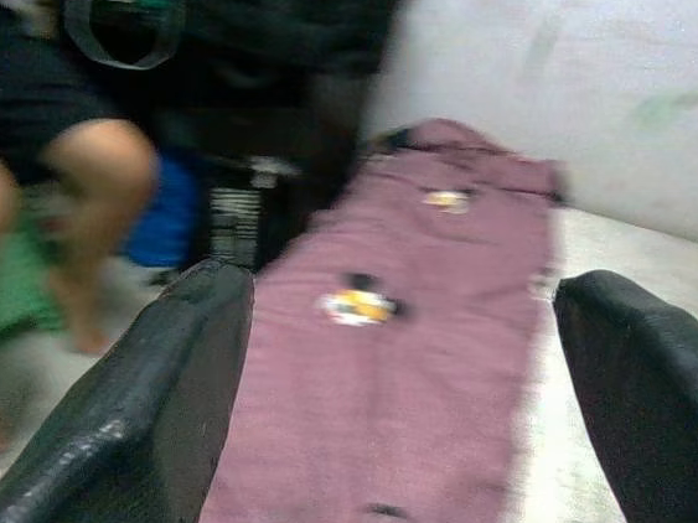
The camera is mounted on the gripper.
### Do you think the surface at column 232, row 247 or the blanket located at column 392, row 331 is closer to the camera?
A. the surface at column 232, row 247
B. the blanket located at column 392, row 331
B

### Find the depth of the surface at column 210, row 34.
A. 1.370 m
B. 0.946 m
B

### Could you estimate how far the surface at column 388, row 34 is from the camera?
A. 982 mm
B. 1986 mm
A

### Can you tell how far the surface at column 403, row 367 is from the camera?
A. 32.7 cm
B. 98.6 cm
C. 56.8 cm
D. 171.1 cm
C

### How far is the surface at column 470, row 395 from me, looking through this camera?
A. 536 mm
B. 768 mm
A

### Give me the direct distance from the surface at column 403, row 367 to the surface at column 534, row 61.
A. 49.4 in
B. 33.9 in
B

